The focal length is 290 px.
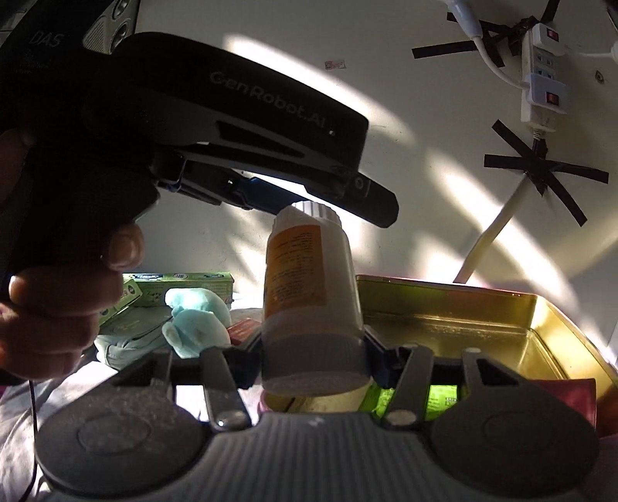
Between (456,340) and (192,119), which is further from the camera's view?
(456,340)

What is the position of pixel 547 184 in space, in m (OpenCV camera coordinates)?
(0.335, -0.121, 0.306)

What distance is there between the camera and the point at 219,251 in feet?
1.740

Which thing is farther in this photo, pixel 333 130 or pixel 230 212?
pixel 230 212

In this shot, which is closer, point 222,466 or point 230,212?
point 222,466

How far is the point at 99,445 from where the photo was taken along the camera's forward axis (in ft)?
0.128

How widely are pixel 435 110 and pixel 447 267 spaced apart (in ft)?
0.757

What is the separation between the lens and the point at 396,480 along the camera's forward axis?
0.129ft

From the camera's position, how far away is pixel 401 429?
2.14 inches

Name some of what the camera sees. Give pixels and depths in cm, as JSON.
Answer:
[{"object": "white bottle", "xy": [313, 293], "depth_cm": 11.4}, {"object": "pale blue cloth", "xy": [196, 324], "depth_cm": 28.0}, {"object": "open gold tin", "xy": [501, 309], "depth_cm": 37.5}]

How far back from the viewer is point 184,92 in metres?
0.057

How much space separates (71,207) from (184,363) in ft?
0.213

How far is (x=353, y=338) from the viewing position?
107 millimetres

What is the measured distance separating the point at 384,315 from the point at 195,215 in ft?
1.306

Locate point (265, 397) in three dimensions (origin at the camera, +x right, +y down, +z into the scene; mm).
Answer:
(-32, 82, 169)

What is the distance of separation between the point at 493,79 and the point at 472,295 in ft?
1.075

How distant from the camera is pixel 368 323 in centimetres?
42.2

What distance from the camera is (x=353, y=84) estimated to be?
0.364 meters
